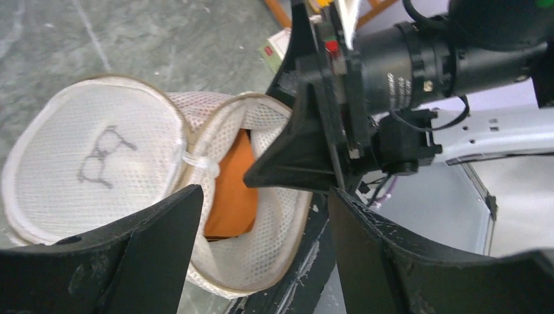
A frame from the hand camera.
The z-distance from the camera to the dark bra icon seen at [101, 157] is 23.1 cm.
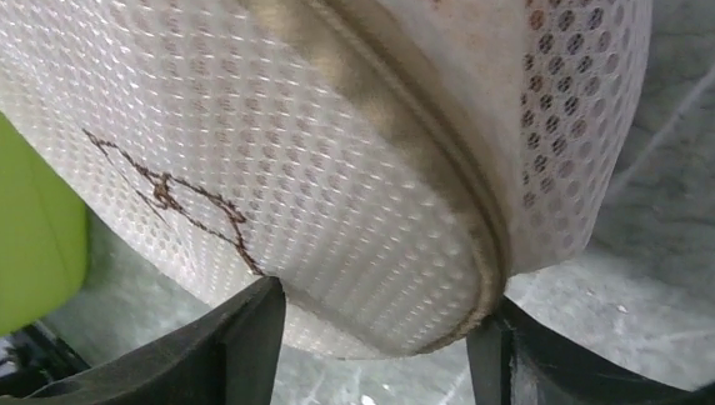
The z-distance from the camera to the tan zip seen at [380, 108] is 7.3 cm.
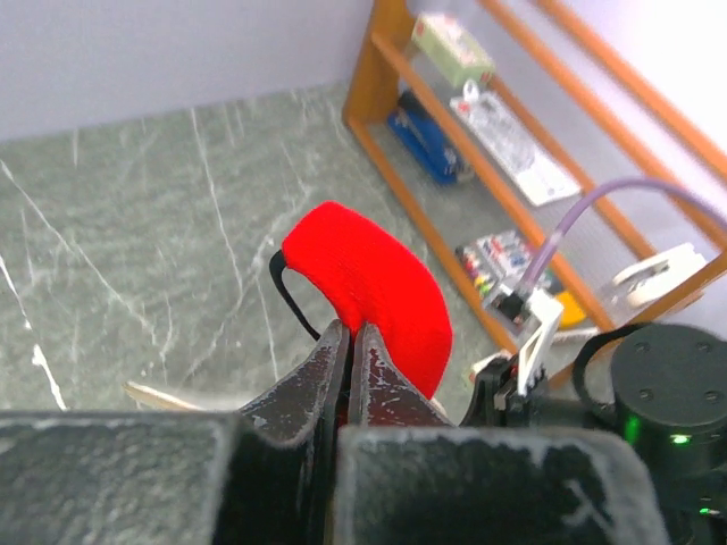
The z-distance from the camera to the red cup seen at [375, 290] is 14.7 cm.
